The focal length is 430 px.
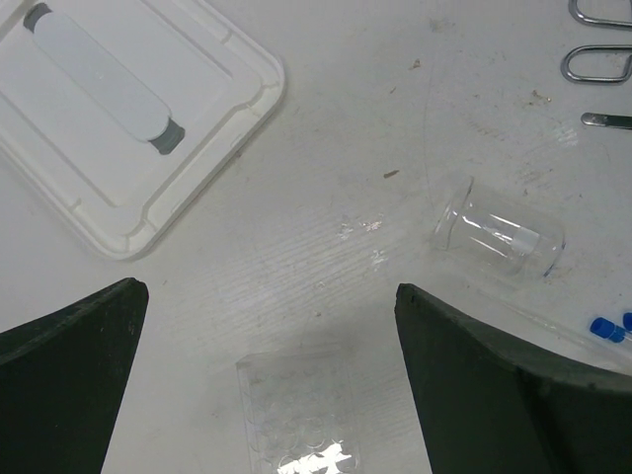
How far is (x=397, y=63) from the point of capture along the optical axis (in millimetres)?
354

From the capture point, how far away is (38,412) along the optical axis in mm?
82

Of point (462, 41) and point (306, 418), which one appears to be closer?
point (306, 418)

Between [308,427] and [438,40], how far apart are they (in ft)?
1.05

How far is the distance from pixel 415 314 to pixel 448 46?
295 mm

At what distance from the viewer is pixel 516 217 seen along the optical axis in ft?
1.08

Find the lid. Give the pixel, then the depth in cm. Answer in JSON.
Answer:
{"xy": [104, 118], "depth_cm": 36.2}

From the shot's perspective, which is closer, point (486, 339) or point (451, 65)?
point (486, 339)

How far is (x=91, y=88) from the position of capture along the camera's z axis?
367 millimetres

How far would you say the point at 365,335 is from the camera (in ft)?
1.08

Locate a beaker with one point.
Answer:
[498,234]

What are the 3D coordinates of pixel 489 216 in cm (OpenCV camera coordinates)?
(13.0, -1.5, 33.2)

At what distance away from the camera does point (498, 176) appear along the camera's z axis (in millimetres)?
336

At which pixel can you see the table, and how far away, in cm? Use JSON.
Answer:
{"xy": [342, 149], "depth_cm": 34.8}

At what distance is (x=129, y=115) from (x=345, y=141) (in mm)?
188

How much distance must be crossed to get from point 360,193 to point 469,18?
0.17 m

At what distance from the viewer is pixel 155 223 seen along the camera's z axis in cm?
34.7

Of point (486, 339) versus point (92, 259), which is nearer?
point (486, 339)

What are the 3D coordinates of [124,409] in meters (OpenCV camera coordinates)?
(-0.155, 0.140, 0.333)

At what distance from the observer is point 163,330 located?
1.112 feet
